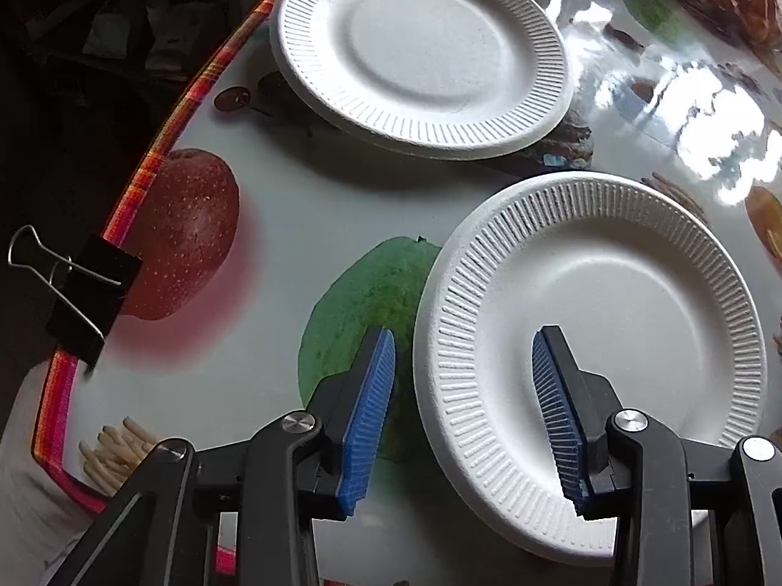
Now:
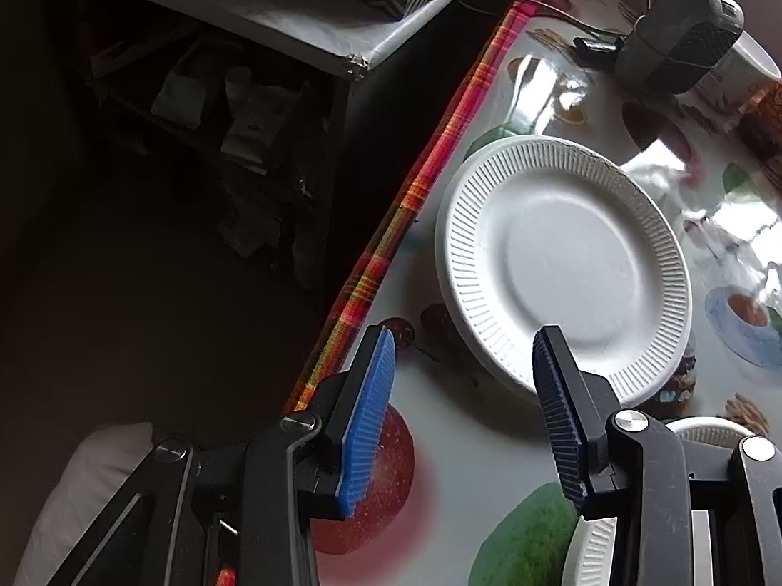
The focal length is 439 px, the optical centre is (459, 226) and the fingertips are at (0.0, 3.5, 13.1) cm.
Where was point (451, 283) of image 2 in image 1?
[285, 52]
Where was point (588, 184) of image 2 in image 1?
out of view
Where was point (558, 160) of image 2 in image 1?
out of view
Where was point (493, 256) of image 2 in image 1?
[334, 30]
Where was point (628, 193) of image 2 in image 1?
out of view
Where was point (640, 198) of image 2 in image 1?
out of view
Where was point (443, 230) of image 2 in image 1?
[277, 7]
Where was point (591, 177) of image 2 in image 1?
out of view
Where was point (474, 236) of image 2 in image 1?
[311, 14]
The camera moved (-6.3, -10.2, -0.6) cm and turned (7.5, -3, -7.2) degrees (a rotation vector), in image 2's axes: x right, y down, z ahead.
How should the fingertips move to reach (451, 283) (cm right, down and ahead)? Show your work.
Match in image 1: (285, 52)
Lens distortion: too large to triangulate
Estimated depth ≈ 21.0 cm
Right of the camera = (x - centre x) · depth / focal length = (451 - 459) · 21.0 / 439 = -0.4 cm
Down from the camera = (y - centre y) · depth / focal length = (283 - 226) · 21.0 / 439 = 2.7 cm
Offset = (right, down, depth) - fingertips = (-0.4, 2.7, 21.0) - (0.0, 3.5, 13.1) = (-0.4, -0.8, 7.9) cm
Is that point where the fingertips would close? no
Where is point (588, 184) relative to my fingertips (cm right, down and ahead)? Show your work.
Match in image 1: out of view, so can't triangulate
Estimated depth ≈ 28.6 cm
Right of the camera ≈ 8.7 cm
Down from the camera ≈ -2.8 cm
Offset = (right, down, depth) - fingertips = (8.7, -2.8, 28.6) - (0.0, 3.5, 13.1) = (8.7, -6.3, 15.5) cm
Is that point where the fingertips would close? no
